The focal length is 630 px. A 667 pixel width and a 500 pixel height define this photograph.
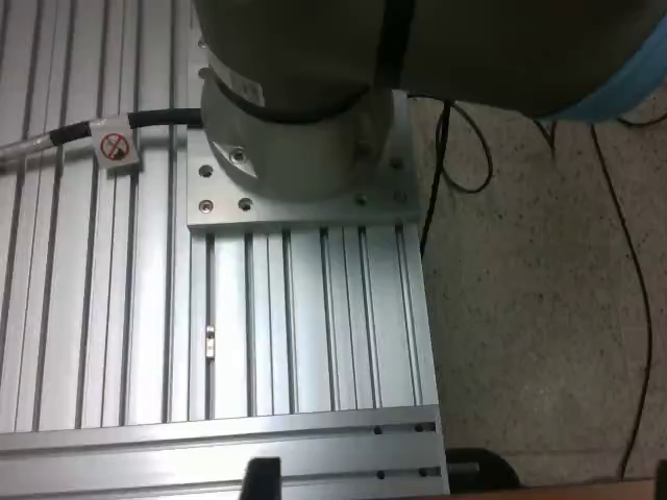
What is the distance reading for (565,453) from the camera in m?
1.21

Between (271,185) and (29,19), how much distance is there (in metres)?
0.29

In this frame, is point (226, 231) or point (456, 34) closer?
point (456, 34)

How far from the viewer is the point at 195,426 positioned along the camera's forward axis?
1.457 ft

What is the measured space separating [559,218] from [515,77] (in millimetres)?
1165

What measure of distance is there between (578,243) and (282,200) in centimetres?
102.7

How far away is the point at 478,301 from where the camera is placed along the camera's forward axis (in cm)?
129.6

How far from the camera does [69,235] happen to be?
1.621ft

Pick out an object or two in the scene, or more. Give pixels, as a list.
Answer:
- black cable (64, 134)

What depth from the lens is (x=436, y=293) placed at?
130.0 cm

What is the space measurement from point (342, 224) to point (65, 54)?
0.940 feet

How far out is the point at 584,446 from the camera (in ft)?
3.97

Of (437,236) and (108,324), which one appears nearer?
(108,324)

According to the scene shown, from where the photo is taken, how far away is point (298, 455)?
1.450ft

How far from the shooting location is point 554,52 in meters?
0.25

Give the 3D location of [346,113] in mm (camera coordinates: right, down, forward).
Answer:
(9, -90, 414)

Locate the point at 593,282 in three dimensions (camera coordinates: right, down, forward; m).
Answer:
(0.535, 0.063, 1.317)

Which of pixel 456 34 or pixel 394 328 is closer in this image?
pixel 456 34
